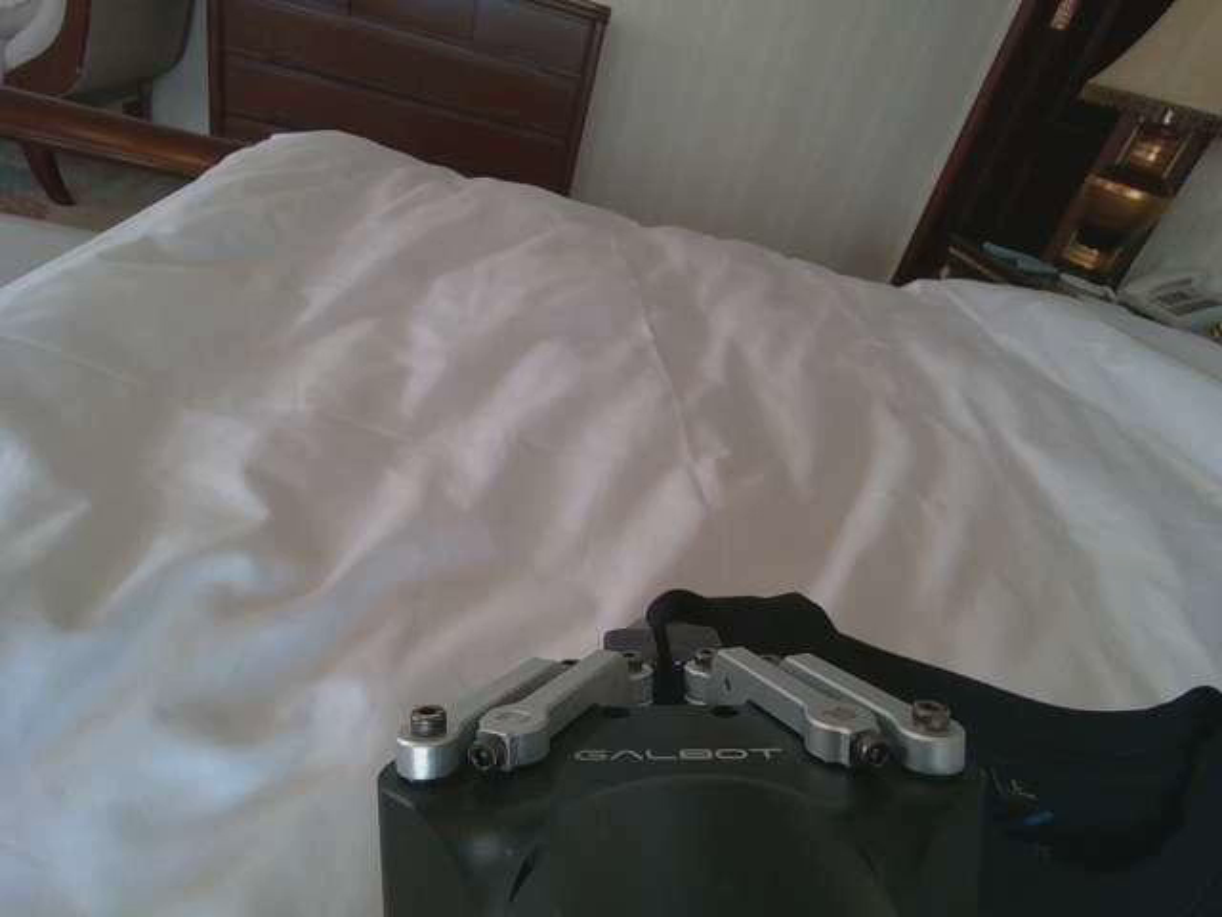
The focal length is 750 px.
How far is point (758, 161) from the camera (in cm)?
300.7
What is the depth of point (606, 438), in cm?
54.4
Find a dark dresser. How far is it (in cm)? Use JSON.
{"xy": [478, 86], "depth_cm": 232.6}
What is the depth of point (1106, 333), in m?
1.07
